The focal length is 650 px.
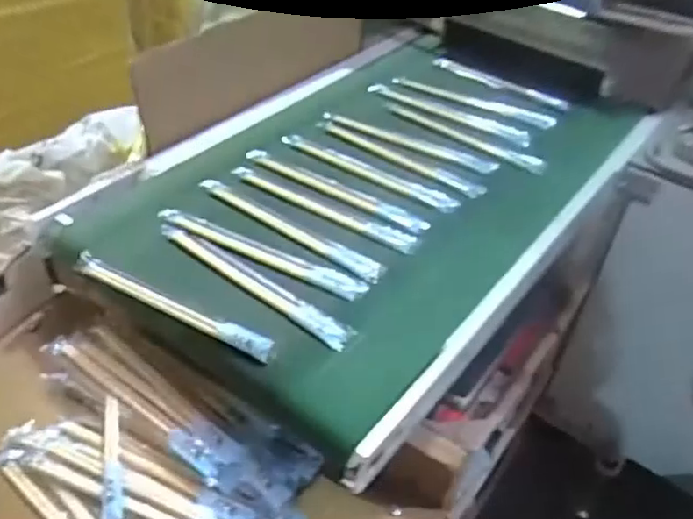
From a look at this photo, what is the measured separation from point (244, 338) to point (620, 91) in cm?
67.0

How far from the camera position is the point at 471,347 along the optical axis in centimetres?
59.4

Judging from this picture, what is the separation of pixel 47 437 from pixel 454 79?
0.690 m

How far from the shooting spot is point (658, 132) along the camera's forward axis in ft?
2.623

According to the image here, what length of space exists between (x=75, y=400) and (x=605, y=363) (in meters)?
0.768

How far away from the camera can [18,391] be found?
2.072 ft

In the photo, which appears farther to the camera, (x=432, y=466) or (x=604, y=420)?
(x=604, y=420)

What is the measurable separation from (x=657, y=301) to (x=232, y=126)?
2.016 feet

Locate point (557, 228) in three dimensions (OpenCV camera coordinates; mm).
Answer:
(227, -34, 696)

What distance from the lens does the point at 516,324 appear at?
2.352ft

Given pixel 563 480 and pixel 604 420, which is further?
pixel 563 480

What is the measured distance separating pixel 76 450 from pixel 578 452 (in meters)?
0.904

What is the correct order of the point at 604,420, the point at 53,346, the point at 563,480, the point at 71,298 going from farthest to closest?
the point at 563,480, the point at 604,420, the point at 71,298, the point at 53,346

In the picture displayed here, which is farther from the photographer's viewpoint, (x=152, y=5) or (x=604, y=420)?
(x=152, y=5)

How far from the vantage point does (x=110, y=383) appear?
609 millimetres

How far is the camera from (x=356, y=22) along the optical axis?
96.4cm

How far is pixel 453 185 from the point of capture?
2.407ft

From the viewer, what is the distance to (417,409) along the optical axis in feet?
1.765

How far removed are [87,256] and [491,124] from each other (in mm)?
523

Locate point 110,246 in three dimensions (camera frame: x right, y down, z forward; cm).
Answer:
(-23.0, -1.2, 62.8)

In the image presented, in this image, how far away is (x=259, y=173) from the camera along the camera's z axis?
2.387 ft

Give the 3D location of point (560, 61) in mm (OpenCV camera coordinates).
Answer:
(319, -295, 962)

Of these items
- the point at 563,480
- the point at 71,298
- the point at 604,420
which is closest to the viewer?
the point at 71,298
